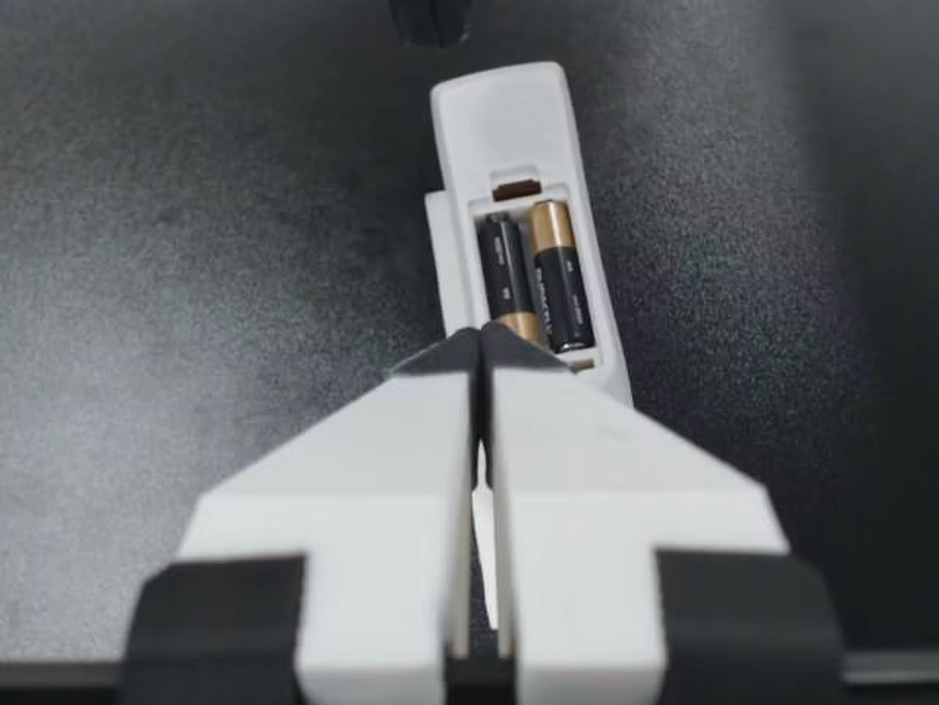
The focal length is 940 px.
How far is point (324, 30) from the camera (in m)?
0.352
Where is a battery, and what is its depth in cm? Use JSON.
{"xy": [559, 279], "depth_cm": 28.6}
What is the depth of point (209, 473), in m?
0.305
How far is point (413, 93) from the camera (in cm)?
33.9
